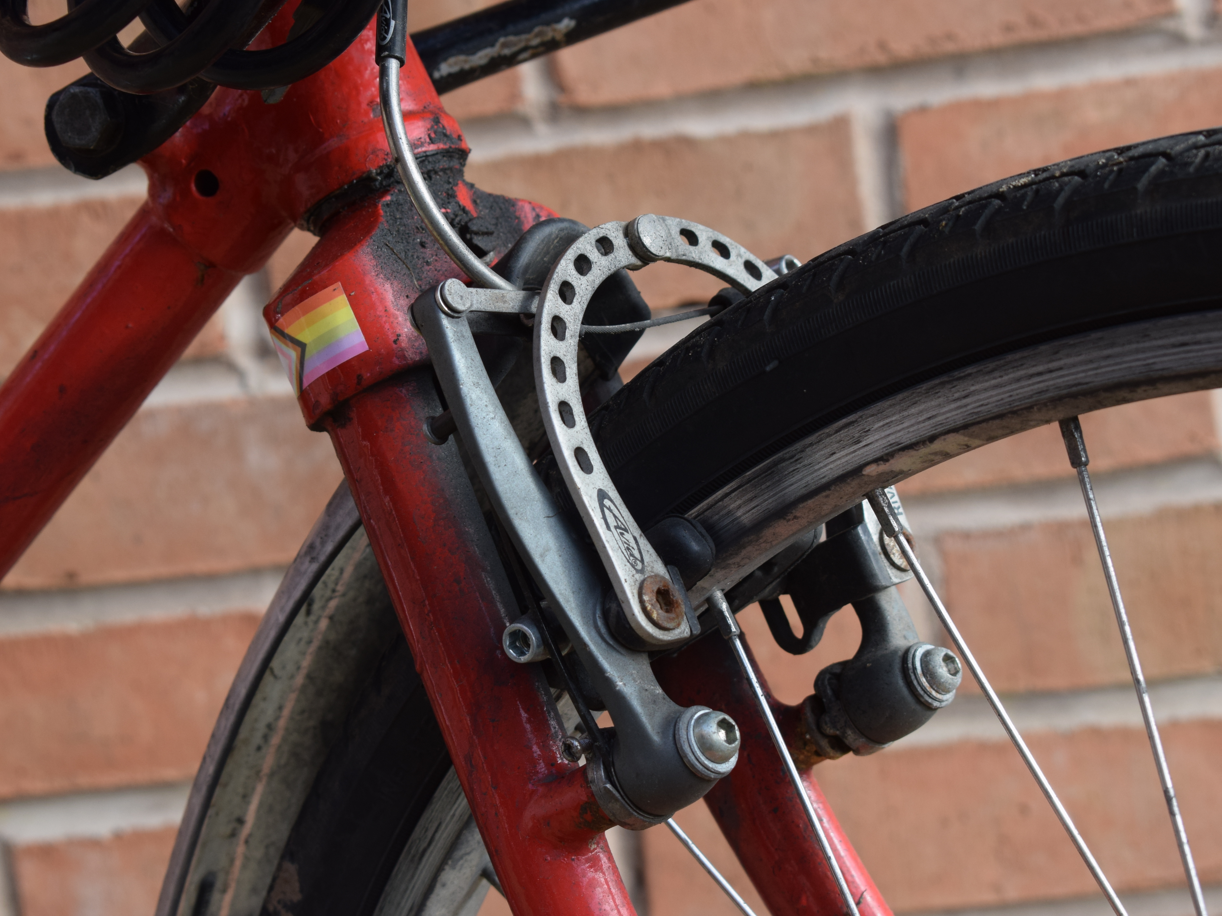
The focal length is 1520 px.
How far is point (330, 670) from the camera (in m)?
0.371
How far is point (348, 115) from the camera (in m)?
0.325
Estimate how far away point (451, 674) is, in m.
0.307
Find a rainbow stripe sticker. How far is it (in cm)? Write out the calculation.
Location: (317, 336)
Edges: (286, 371), (347, 295)
Span in pixels = √((347 − 286)² + (371 − 295)²) = 97 px
Physical span ≈ 2.0 cm
Distance from the camera = focal length × physical span ÷ span in pixels = 1520 × 2.0 ÷ 97 = 31.3 cm
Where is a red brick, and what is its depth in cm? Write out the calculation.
Location: (701, 191)
Edges: (471, 177), (855, 194)
Span in pixels = √((855 − 471)² + (194 − 177)²) = 384 px
Physical span ≈ 14.9 cm
Distance from the camera = focal length × physical span ÷ span in pixels = 1520 × 14.9 ÷ 384 = 59.0 cm
